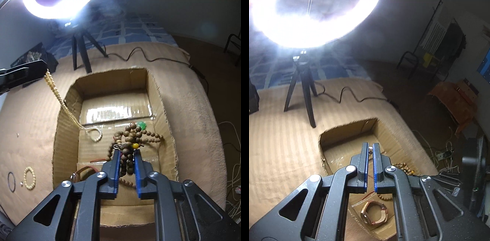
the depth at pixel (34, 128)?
Roughly 10.6 inches from the viewpoint.
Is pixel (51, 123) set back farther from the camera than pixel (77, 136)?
Yep
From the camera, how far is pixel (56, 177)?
Estimated at 5.6 inches.
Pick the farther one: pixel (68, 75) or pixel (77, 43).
Looks like pixel (68, 75).
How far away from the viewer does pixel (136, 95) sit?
I'd estimate 9.8 inches.
